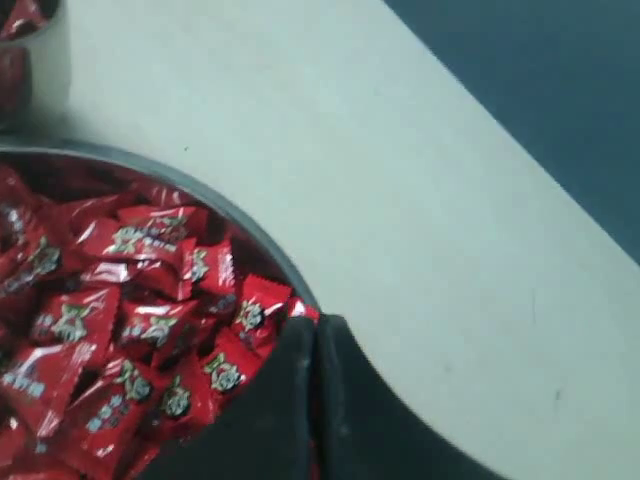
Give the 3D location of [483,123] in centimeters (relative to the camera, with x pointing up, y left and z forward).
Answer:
(8.1, -14.1, 42.2)

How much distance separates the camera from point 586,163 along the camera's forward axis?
40.6 cm

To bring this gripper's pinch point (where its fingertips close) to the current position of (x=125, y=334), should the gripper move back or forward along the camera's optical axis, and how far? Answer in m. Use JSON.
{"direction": "forward", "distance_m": 0.070}

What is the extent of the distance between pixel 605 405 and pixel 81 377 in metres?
0.311

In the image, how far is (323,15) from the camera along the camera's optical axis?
39.7 cm

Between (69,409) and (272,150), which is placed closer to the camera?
(69,409)

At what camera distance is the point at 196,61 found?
0.314 metres

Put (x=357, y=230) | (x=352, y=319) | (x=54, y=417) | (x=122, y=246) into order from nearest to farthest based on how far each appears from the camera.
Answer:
(x=54, y=417)
(x=122, y=246)
(x=352, y=319)
(x=357, y=230)

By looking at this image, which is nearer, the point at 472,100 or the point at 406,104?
the point at 406,104

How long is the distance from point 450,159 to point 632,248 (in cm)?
17.7

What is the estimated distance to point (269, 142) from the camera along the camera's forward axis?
309 millimetres

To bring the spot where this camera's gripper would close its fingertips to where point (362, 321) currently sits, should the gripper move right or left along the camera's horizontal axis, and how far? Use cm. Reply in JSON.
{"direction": "right", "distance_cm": 2.5}

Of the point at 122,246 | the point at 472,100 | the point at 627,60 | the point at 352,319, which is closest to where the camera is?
the point at 122,246

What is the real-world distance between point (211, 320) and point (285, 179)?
11.3 cm

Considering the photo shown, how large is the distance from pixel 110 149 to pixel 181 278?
65 millimetres

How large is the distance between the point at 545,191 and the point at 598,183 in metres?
0.042

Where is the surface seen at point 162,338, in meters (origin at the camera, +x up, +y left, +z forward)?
(-0.046, 0.060, 0.190)

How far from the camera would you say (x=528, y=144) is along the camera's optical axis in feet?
1.402

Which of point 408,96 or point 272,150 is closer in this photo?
point 272,150

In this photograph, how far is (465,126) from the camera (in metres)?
0.407

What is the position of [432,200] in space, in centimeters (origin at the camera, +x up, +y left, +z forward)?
(1.3, -8.0, 34.6)

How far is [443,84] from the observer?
0.424 metres

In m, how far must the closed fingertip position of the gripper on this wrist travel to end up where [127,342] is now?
0.101

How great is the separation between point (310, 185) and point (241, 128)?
0.055 meters

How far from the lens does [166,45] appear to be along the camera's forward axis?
309mm

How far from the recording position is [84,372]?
0.177 metres

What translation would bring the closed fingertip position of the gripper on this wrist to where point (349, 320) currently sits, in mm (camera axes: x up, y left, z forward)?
(-24, -18, 151)
